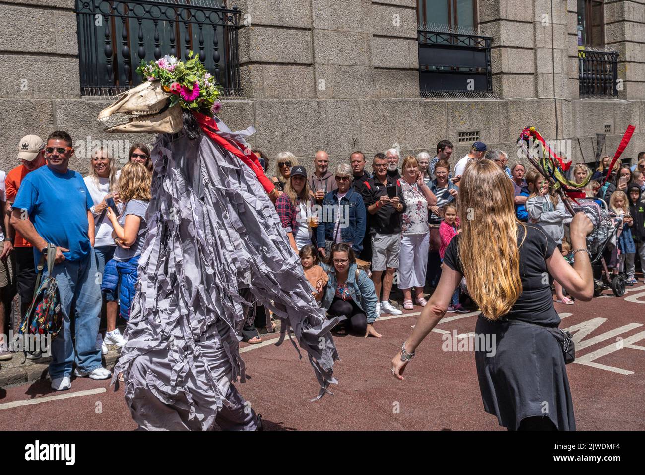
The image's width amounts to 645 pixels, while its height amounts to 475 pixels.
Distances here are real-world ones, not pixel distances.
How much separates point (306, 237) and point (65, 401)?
3.57m

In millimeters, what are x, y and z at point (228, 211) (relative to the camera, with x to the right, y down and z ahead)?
(-562, -153, 4230)

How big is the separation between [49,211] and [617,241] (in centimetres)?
797

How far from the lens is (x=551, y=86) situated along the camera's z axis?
15102mm

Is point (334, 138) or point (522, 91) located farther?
point (522, 91)

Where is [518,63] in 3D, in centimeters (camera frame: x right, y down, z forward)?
(403, -358, 1459)

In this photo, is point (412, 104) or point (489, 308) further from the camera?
point (412, 104)

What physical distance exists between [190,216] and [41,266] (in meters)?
2.51

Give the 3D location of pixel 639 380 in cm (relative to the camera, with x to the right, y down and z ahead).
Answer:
(269, 121, 600)

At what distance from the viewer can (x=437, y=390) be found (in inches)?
228

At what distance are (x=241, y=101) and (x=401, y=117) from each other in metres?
3.22

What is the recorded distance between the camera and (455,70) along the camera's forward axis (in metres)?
13.7

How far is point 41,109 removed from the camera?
828 cm

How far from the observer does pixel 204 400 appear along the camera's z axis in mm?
4031

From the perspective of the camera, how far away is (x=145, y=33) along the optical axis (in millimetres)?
9867

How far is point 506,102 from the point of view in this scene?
46.1 ft

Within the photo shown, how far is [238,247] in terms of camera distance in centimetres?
422

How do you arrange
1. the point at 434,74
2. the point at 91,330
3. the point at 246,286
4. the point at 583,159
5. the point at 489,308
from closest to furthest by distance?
the point at 489,308 → the point at 246,286 → the point at 91,330 → the point at 434,74 → the point at 583,159

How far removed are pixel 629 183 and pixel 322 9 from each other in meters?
5.75

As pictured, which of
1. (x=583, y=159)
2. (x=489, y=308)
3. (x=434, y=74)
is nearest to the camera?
(x=489, y=308)

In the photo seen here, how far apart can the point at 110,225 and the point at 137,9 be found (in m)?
4.05

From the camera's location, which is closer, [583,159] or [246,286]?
[246,286]

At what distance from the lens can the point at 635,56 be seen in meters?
18.2
